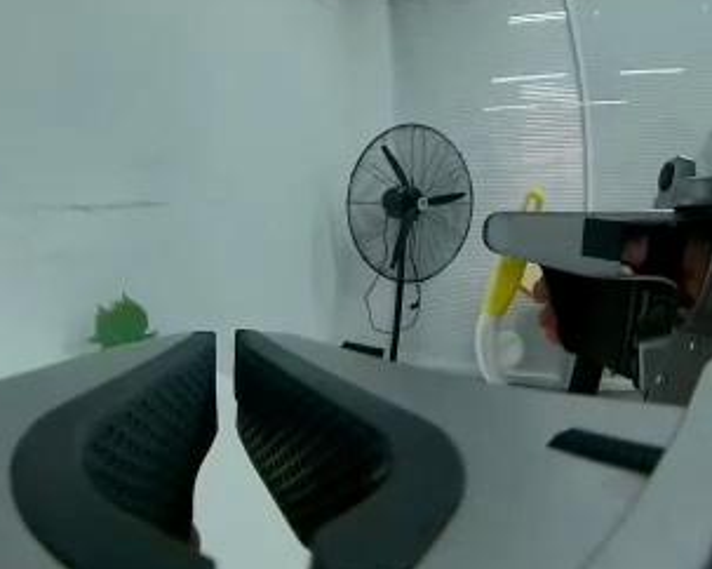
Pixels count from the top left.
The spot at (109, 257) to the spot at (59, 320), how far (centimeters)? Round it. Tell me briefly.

Somewhere around 18 cm.

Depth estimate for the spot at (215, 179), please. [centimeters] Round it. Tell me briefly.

Around 100 cm.

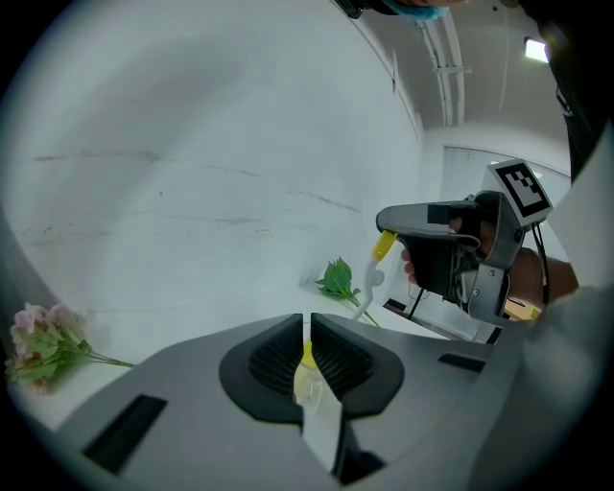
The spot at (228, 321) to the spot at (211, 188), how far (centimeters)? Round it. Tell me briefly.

Somewhere around 30 cm.

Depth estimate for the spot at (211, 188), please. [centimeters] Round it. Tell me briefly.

Around 26 cm.

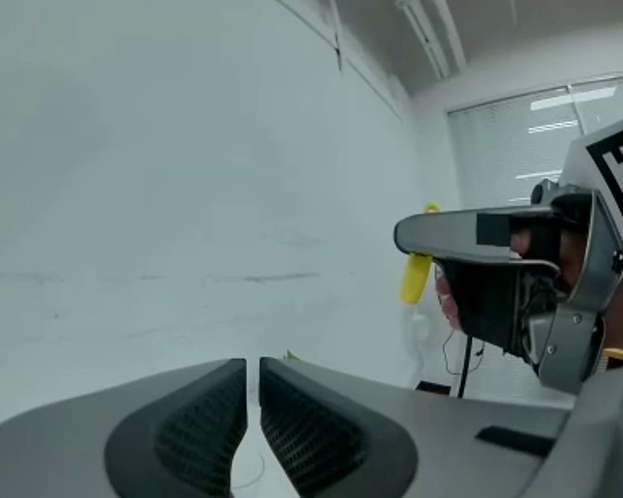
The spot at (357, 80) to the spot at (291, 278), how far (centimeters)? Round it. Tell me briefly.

Somewhere around 120 cm.

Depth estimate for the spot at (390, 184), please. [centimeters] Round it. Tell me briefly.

Around 145 cm.

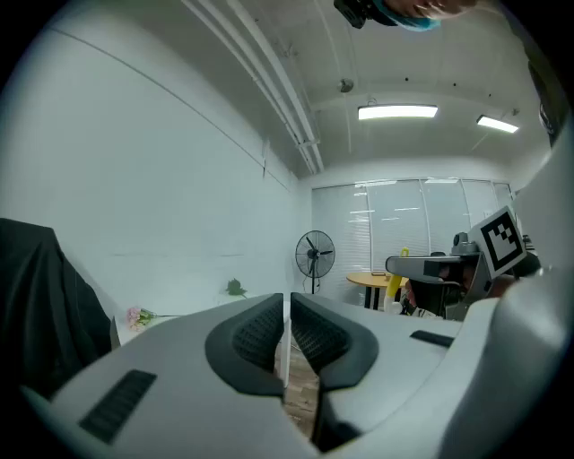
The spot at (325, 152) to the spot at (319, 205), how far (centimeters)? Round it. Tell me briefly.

Somewhere around 131 cm.

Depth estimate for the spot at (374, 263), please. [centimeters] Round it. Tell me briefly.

Around 222 cm.

